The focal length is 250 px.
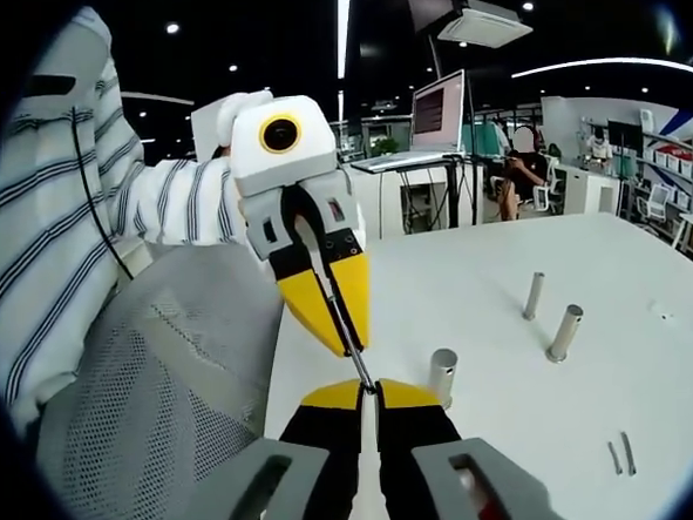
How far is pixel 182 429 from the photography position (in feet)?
0.46

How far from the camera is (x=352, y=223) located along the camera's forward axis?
15.2 centimetres

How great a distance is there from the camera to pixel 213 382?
0.21 m

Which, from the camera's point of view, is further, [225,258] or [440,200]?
[440,200]

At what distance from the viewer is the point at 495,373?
0.19 m

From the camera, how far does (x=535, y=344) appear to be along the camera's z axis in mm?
208

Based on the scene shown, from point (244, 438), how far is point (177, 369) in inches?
3.72

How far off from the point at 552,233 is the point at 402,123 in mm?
5114

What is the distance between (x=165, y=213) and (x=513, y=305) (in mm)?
450

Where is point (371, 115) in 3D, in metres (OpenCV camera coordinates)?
(0.486, -3.047, 4.588)

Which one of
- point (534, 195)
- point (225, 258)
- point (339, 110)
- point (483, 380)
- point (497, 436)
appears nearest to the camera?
point (497, 436)

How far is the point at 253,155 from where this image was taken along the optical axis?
0.477 ft

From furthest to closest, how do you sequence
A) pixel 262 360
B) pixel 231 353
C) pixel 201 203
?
pixel 262 360, pixel 231 353, pixel 201 203

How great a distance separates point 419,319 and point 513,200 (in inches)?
77.31

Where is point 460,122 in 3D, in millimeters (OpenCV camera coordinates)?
(282, -352, 513)

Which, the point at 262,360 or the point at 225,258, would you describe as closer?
the point at 262,360

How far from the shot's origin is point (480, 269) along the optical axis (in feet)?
1.23

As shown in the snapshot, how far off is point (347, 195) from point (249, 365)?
22.9 cm

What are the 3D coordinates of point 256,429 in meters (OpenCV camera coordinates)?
(-0.097, 0.175, 0.204)

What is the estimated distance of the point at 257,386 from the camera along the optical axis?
9.89 inches

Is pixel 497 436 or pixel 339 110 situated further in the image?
pixel 339 110

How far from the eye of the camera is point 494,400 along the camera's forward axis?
167 mm

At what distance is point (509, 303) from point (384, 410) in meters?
0.29
